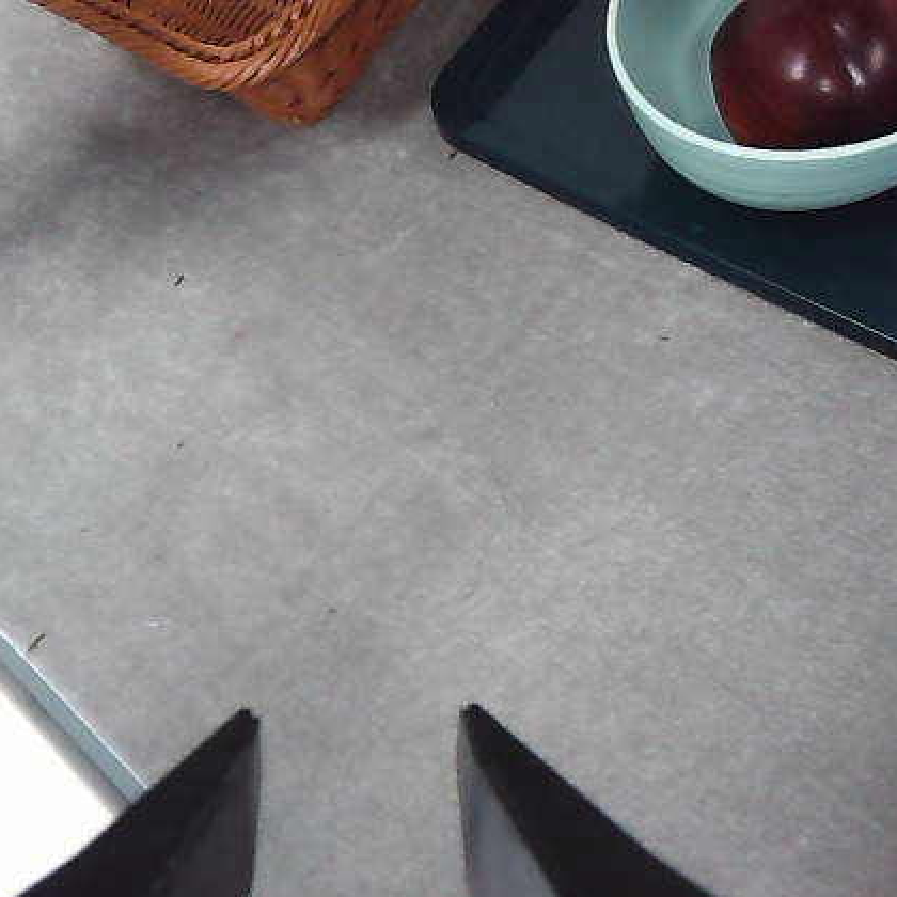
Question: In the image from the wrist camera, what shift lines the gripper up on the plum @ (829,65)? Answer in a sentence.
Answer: Along its own axes, the gripper should go toward the plum @ (829,65) by 135 millimetres to the right and 91 millimetres up.

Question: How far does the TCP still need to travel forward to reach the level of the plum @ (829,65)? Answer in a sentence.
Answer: The forward offset of the plum @ (829,65) from the gripper's fingertips along the gripper's axis is 198 millimetres.

